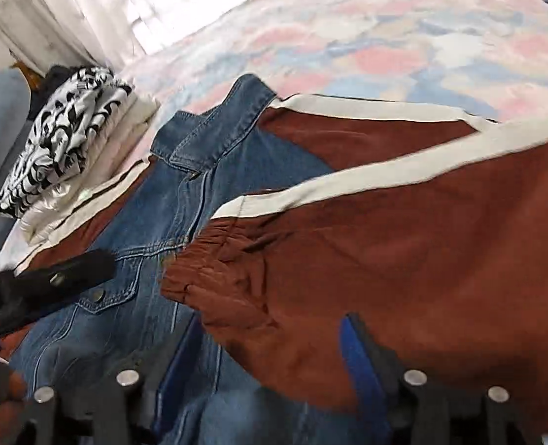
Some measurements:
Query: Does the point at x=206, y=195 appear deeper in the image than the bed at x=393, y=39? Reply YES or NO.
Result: NO.
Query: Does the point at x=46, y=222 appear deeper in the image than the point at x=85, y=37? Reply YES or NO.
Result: NO.
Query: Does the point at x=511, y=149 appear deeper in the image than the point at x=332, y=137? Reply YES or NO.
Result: NO.
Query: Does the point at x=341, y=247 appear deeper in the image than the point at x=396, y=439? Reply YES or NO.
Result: YES.
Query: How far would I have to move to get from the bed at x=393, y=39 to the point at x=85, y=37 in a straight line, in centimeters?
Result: Roughly 138.2 cm.
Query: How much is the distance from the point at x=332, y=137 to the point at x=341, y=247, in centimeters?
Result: Roughly 12.1 cm.
